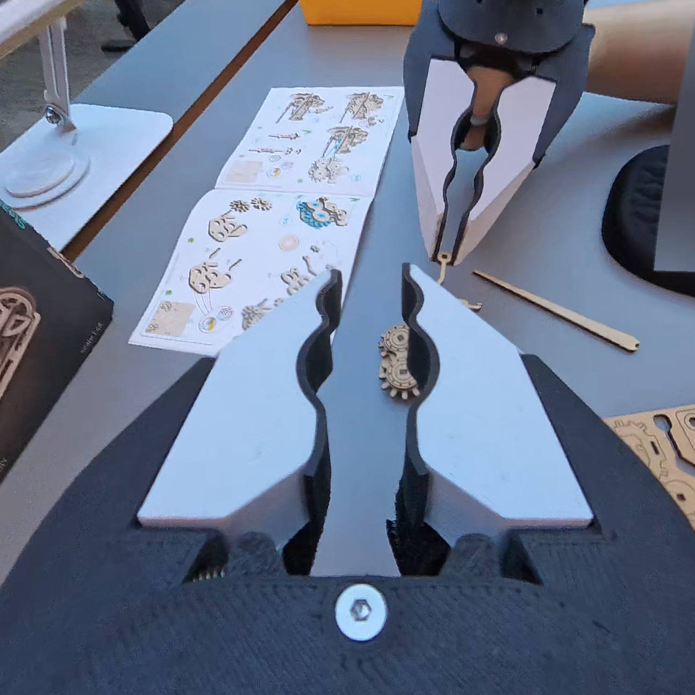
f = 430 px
(1) Would the spot at (313,565) be more than 30 cm from the camera in this shot? Return JSON.
Solution: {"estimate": false}
(2) For this photo, is the spot at (474,132) or the spot at (530,413) closer to the camera? Return JSON.
Solution: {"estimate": "spot at (530,413)"}
(3) Camera distance of the spot at (470,277)? Report lengths in centimetres. Return JSON.
Solution: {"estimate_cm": 28.2}
(4) distance from the spot at (530,413) to the spot at (408,207)? Report lengths in centimetres. Return JSON.
Solution: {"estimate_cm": 27.1}
(5) The spot at (356,136) further away than the spot at (408,207)? Return JSON.
Solution: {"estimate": true}
(6) Camera-to-spot at (562,230) range? Report lengths in centimetres. Return JSON.
Solution: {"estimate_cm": 28.7}
(7) Estimate the true distance between the spot at (356,136) and the spot at (562,230). Report lengths in centimetres. Return JSON.
Solution: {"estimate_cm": 19.8}
